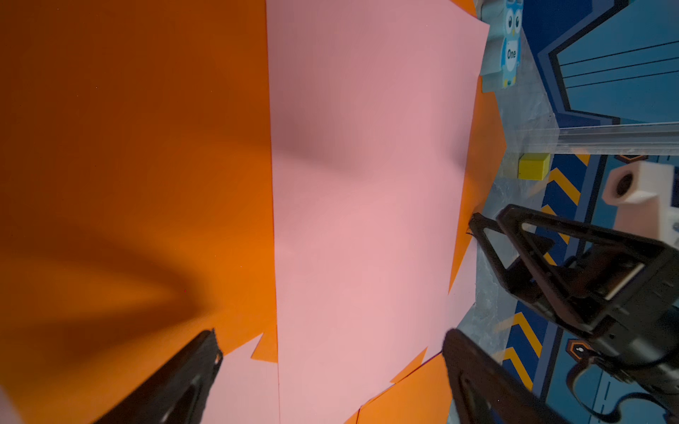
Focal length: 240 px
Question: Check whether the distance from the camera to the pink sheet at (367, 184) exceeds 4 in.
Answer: Yes.

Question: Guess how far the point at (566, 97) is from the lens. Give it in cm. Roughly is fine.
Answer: Approx. 43 cm.

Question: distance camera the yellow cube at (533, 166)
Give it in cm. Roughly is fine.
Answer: Approx. 35 cm.

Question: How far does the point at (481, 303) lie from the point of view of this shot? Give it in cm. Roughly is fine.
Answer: Approx. 36 cm.

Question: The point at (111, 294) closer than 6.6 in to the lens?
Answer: Yes.

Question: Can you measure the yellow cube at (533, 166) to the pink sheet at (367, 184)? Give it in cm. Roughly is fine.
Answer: Approx. 34 cm.

